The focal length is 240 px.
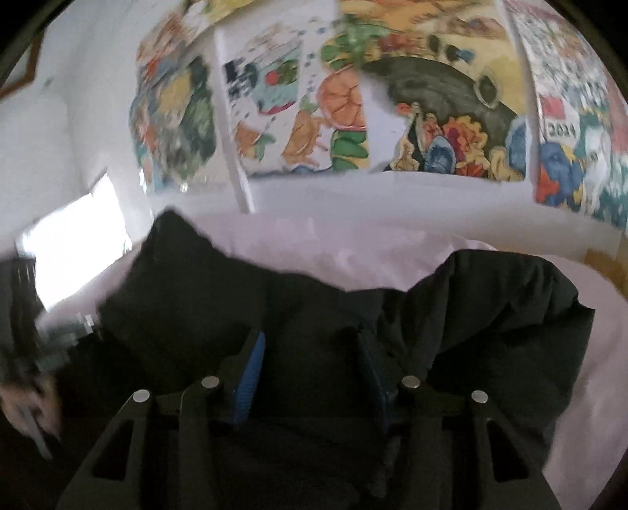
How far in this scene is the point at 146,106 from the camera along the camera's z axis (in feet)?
1.600

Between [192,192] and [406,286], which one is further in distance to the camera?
[192,192]

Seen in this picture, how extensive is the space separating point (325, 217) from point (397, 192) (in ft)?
0.473

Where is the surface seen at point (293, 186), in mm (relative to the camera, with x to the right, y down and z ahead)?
(-34, -164, 438)

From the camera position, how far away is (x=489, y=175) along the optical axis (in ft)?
0.868

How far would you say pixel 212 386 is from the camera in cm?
6.9

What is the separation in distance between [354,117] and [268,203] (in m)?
0.253

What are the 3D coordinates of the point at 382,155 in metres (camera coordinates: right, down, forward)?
(0.112, -0.185, 0.336)

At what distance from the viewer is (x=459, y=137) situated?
0.261m

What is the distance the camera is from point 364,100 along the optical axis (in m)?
0.295

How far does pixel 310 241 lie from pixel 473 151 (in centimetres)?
28.7

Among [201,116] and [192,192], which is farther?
[192,192]

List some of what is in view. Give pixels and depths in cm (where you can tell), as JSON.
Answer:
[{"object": "sheet", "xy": [334, 251], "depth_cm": 32.2}, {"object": "bright window", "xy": [75, 251]}]

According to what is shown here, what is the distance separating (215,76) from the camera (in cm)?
35.9

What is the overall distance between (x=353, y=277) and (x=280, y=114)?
1.035 ft

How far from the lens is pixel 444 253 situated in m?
0.272

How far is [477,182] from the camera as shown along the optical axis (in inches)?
11.07

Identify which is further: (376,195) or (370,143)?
(376,195)
